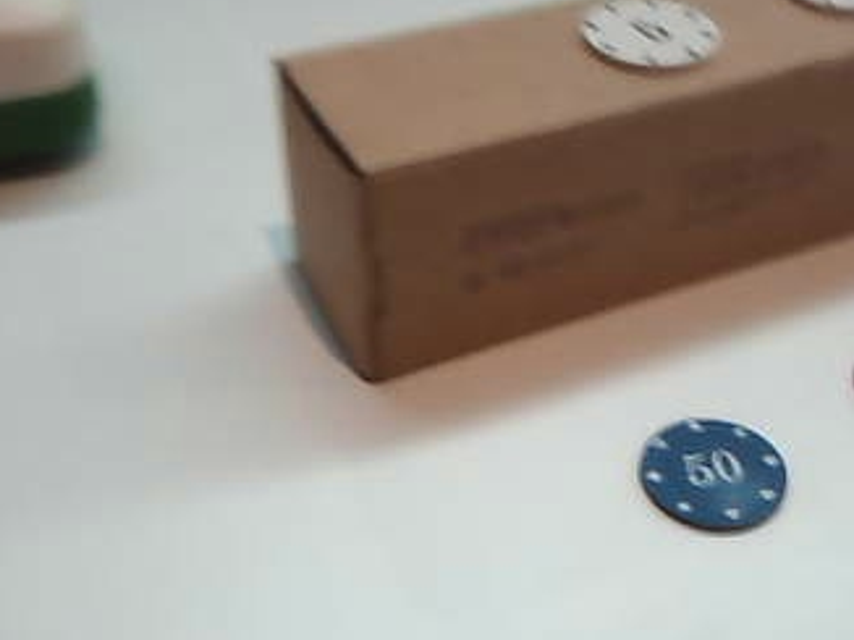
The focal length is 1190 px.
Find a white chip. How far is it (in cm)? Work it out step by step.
Location: (627, 30)
Endpoints: (582, 32), (719, 32)
Span in pixels = 719 - 582 = 137 px
True span ≈ 3.8 cm
Depth = focal length × true span / span in pixels = 1190 × 3.8 / 137 = 33.0 cm
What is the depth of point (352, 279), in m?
0.313
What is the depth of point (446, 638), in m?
0.274
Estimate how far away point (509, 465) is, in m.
0.311
